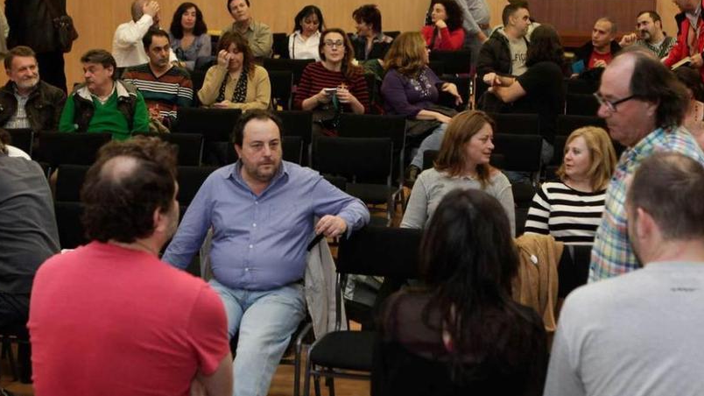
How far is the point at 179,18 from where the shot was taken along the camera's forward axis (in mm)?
10231

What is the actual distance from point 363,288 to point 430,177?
2.19 ft

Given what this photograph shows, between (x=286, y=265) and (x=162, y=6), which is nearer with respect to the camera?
(x=286, y=265)

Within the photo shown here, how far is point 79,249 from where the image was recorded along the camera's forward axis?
2419 mm

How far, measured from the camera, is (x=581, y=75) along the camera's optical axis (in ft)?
32.0

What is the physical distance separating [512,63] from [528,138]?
2.23 m

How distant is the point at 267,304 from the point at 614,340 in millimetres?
2322

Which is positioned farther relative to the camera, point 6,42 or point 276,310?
point 6,42

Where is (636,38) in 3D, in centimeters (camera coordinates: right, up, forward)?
(278, 156, 1045)

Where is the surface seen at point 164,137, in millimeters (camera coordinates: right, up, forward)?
(-1181, 383, 6733)

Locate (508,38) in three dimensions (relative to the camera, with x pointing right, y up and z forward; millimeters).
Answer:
(1334, 1364, 9115)

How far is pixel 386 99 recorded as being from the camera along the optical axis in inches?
319

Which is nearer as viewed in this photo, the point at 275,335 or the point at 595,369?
the point at 595,369

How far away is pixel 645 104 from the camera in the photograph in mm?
2858

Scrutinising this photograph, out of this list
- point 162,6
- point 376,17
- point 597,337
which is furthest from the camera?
point 162,6

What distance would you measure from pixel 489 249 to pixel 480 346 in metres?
0.23

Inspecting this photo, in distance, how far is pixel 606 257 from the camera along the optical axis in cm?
282

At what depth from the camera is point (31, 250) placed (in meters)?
4.31

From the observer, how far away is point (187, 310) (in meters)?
2.28

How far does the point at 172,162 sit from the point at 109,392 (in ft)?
1.83

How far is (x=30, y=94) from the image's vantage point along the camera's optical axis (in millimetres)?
7408

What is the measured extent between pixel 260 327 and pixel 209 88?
430 cm

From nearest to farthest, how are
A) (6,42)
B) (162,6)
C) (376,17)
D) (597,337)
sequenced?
(597,337) → (6,42) → (376,17) → (162,6)
